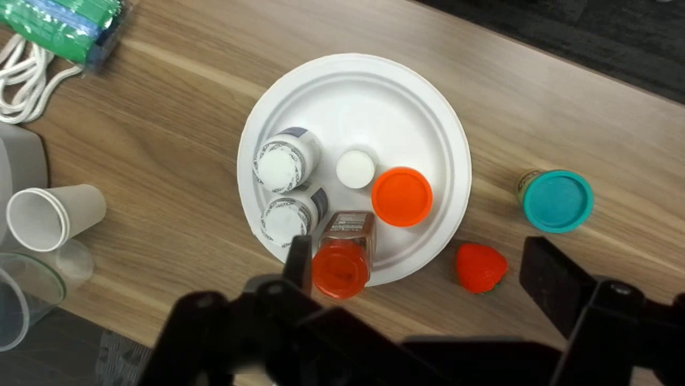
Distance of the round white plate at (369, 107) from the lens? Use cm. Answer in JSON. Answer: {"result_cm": 36.3}
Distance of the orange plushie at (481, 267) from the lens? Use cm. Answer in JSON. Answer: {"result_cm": 34.7}
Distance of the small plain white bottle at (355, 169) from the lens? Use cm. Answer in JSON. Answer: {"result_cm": 32.4}
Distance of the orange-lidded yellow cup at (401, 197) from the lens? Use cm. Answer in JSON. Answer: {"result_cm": 32.8}
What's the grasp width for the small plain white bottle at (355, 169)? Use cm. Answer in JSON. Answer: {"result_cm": 3.2}
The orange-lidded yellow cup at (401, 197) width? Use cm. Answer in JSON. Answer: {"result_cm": 5.0}
